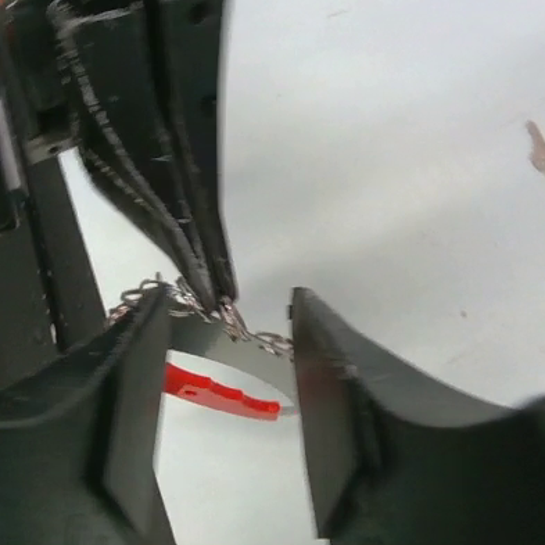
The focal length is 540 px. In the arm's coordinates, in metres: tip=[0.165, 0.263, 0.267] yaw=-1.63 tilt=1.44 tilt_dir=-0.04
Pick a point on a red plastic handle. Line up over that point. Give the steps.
Red plastic handle: pixel (197, 388)
Spot straight below the gripper: (269, 457)
Offset right in the image ≈ -0.028 m
Offset up in the image ≈ 0.008 m
Image right, in the arm's axes = (cos(yaw), sin(yaw)) = (cos(-1.63), sin(-1.63)) = (-0.059, -0.998)
Image up, in the arm's axes = (-sin(yaw), cos(yaw)) = (0.998, -0.059)
Move = offset right × image right + offset up × image up = -0.028 × (-0.059, -0.998) + 0.008 × (0.998, -0.059) = (0.010, 0.027) m
New position = tip + move = (0.165, 0.263) + (0.010, 0.027) = (0.175, 0.290) m
Length of the move = √(0.010² + 0.027²) = 0.029 m
Lined up before moving (within 0.02 m)? 0.029 ≥ 0.02, so no
